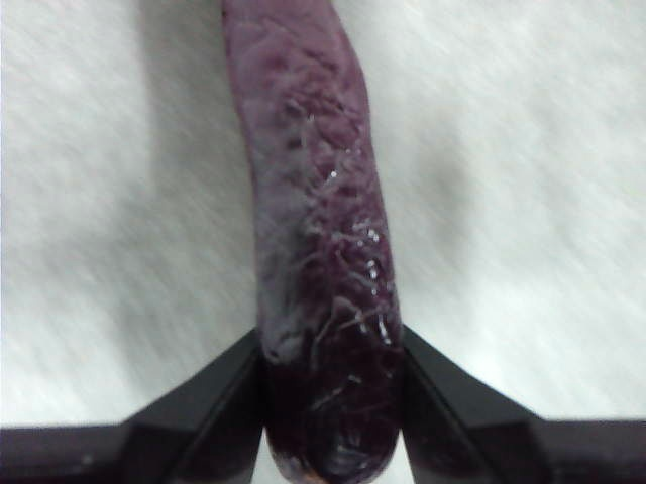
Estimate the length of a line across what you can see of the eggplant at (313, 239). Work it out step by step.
True span ≈ 3.1 cm
Endpoints: (255, 246), (387, 231)
Span in pixels = sqrt((387 - 255)^2 + (246 - 231)^2) = 133 px
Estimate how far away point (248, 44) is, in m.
0.110
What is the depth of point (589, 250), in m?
0.155
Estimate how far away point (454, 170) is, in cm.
15.0
